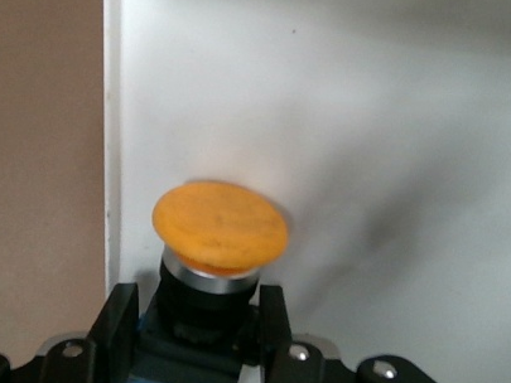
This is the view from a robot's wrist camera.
**Any idea how wide the orange-yellow button is?**
3.4 centimetres.

